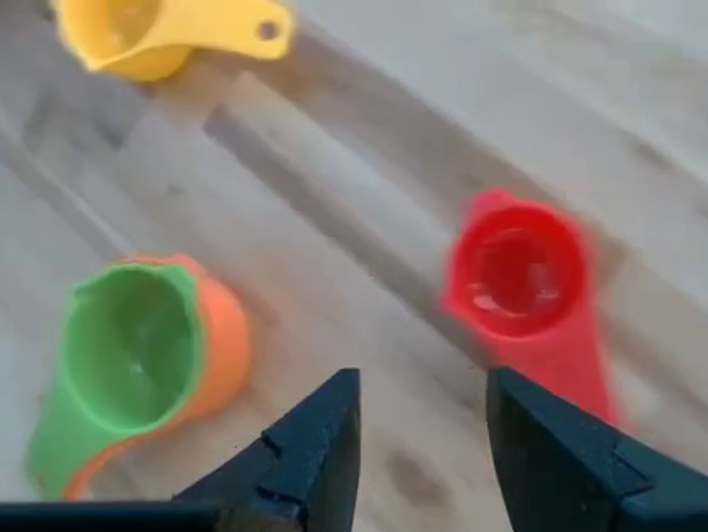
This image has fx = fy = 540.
How much farther forward along the gripper's axis is the red cup at (517, 280) than the fingertips in cm? Tell me briefly.
Roughly 14.4 cm ahead of the tips.
From the wrist camera, does the red cup at (517, 280) show up left or right of the gripper? Tell me briefly.
Confirmed: right.
